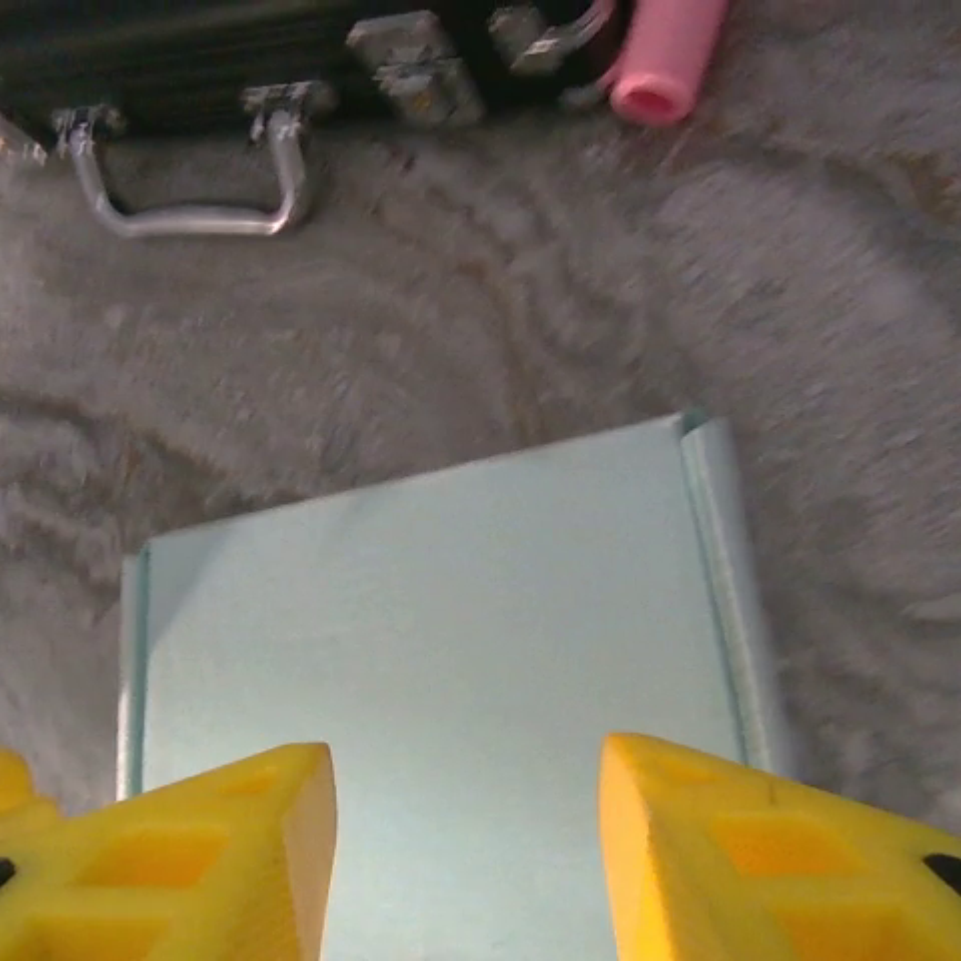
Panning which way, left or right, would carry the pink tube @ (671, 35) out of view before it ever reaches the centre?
Left.
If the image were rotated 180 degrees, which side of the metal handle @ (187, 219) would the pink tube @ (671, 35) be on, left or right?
Left.
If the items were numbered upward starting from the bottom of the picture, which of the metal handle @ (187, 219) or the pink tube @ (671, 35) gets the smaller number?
The metal handle.
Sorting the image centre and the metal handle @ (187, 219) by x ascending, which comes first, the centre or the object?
The object.
